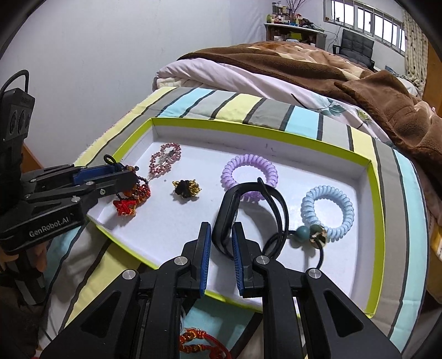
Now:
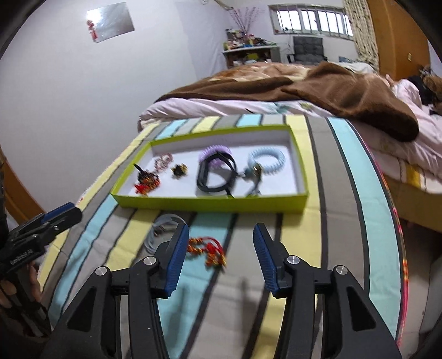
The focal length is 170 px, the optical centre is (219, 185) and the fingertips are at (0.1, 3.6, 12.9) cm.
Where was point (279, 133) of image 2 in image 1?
[353, 166]
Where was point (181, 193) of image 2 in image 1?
[180, 233]
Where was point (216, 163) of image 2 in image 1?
[250, 195]
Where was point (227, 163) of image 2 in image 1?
[271, 205]
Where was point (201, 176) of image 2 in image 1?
[223, 223]
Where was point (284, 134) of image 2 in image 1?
[358, 169]
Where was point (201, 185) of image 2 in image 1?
[220, 249]
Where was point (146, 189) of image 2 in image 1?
[131, 205]
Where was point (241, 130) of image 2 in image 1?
[293, 140]
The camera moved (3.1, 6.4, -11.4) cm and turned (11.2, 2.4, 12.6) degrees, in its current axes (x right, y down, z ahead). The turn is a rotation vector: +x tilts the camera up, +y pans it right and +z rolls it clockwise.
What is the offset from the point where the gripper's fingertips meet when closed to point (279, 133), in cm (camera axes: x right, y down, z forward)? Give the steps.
Same point in image 1: (353, 166)
Lens distortion: too large to triangulate
Depth by eye ≈ 26.3 cm
Right of the camera ≈ 10.0 cm
Down from the camera ≈ -8.7 cm
Offset = (right, down, depth) - fingertips = (10.0, -8.7, 26.3) - (0.1, 3.6, 12.9) = (9.9, -12.3, 13.4) cm
Between the fingers? no
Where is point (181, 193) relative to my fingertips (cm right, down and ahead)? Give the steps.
Same point in image 1: (180, 233)
Lens distortion: small
Corrected for the turn = (180, 233) rotated by (-11.2, -2.4, -12.6) degrees = (185, 281)
Shift in y = 281 - 193 = 88 px
Pixels from centre = 281 - 185 = 96 px
Depth = (focal length · move down - pixels from centre · move ahead) / shift = (170 · 6.4 - 96 · (-11.4)) / 88 = (1088 - (-1094.4)) / 88 = 2182.4 / 88 = 24.8 cm
Right of the camera ≈ -5.7 cm
Down from the camera ≈ 1.2 cm
Offset = (right, down, depth) - fingertips = (-5.7, 1.2, 24.8) - (0.1, 3.6, 12.9) = (-5.8, -2.4, 11.9) cm
Between the fingers? no
